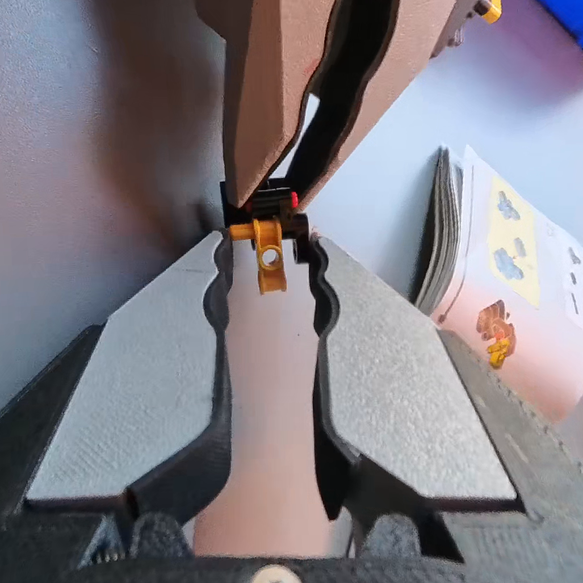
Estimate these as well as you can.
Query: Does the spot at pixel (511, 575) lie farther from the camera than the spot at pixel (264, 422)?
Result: no
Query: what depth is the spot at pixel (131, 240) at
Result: ~0.135 metres
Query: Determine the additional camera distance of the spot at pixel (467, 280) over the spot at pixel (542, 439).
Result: ~0.114 metres
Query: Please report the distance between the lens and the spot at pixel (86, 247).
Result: ~0.127 metres
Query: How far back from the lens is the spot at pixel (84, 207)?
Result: ~0.129 metres
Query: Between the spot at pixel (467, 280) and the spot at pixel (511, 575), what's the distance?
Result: ~0.144 metres
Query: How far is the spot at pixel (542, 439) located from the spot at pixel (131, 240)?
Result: ~0.113 metres
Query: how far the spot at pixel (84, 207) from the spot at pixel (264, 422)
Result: ~0.086 metres
